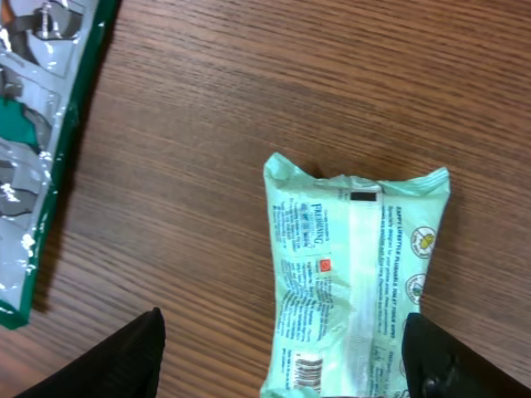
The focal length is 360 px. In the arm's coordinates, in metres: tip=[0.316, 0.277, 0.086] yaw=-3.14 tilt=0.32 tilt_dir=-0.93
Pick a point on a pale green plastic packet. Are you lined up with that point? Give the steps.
Pale green plastic packet: at (354, 224)
Spot straight below the gripper: (310, 255)
Offset right in the image ~ 0.018 m
Offset up in the image ~ 0.015 m
Image right, in the arm's axes = (cos(yaw), sin(yaw)) = (cos(-3.14), sin(-3.14)) = (-1.000, -0.002)
Image up, in the arm's axes = (-sin(yaw), cos(yaw)) = (0.002, -1.000)
Move = offset right * image right + offset up * image up = 0.018 * (-1.000, -0.002) + 0.015 * (0.002, -1.000) = (-0.018, -0.015) m
New position = tip + move = (0.316, 0.277) + (-0.018, -0.015) = (0.298, 0.262) m
Length of the move = sqrt((-0.018)**2 + (-0.015)**2) = 0.023 m
Lined up (within 0.02 m)? 0.023 >= 0.02, so no
